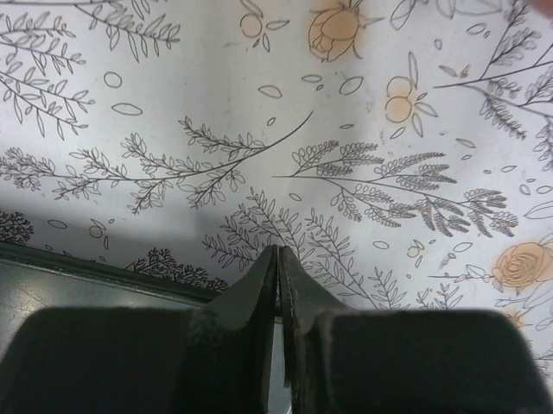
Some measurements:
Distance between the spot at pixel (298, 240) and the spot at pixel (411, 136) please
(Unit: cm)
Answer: Around 6.5 centimetres.
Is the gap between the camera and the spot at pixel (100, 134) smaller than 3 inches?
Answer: No
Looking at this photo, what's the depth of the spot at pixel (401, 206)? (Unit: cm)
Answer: Maybe 15.0 centimetres.
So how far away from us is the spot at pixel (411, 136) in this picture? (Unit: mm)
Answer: 137 millimetres from the camera.
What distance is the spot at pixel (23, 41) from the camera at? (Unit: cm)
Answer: Looks like 11.9 centimetres.
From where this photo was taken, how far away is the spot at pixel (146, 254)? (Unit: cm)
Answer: The spot at pixel (146, 254) sits about 15.6 centimetres away.
